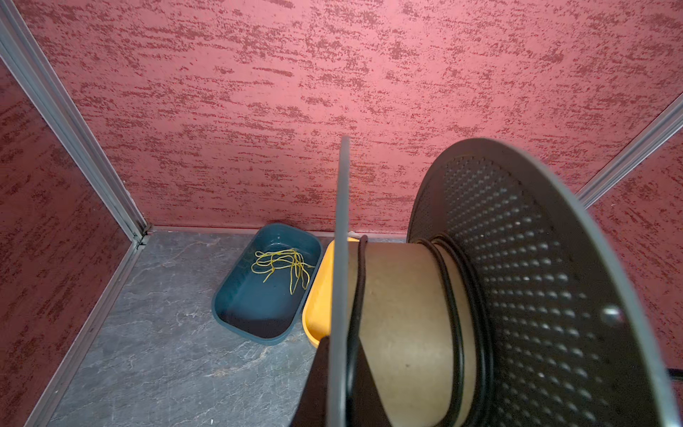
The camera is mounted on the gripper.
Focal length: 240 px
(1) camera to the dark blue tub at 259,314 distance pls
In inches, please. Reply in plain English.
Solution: From the viewpoint of this photo, the dark blue tub at 259,314 is 19.9 in away.
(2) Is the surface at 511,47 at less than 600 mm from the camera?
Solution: Yes
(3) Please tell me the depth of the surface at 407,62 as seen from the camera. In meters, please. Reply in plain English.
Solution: The range from the camera to the surface at 407,62 is 0.405 m.
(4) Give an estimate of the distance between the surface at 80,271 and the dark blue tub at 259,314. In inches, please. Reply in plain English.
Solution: As the crow flies, the surface at 80,271 to the dark blue tub at 259,314 is 14.3 in.
